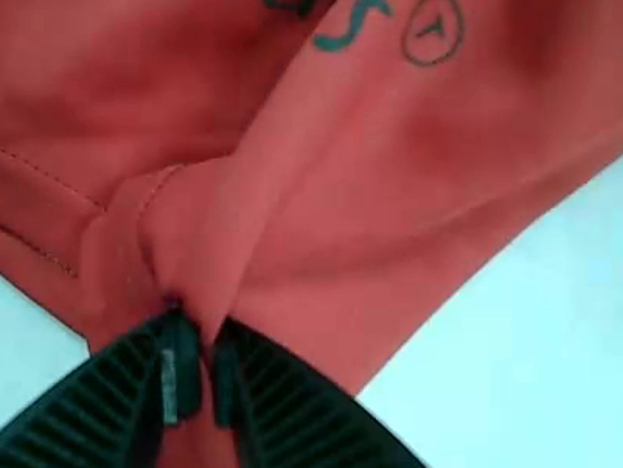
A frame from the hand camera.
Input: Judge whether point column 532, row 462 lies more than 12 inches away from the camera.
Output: Nope
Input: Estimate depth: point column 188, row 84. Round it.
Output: About 6 inches
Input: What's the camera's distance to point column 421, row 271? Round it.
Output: About 6 inches
